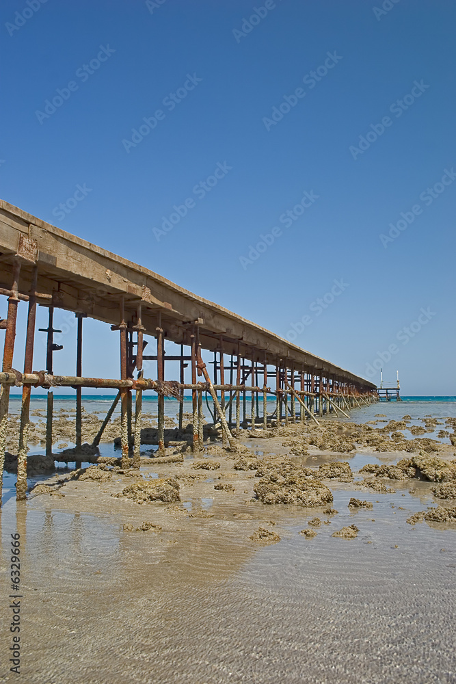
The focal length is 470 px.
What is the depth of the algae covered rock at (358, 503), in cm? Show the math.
Endpoints: (348, 502), (372, 506)
Physical size ≈ 33.9 cm
Size in pixels = √((372 - 348)² + (506 - 502)²) = 24 px
Depth = focal length × physical size / size in pixels = 470 × 33.9 / 24 = 663.9 cm
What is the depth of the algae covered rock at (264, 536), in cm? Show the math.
Endpoints: (250, 536), (280, 539)
Physical size ≈ 32.1 cm
Size in pixels = √((280 - 250)² + (539 - 536)²) = 30 px
Depth = focal length × physical size / size in pixels = 470 × 32.1 / 30 = 502.9 cm
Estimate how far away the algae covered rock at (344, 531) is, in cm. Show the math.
Endpoints: (332, 536), (358, 529)
Physical size ≈ 29.8 cm
Size in pixels = √((358 - 332)² + (536 - 529)²) = 27 px
Depth = focal length × physical size / size in pixels = 470 × 29.8 / 27 = 518.7 cm
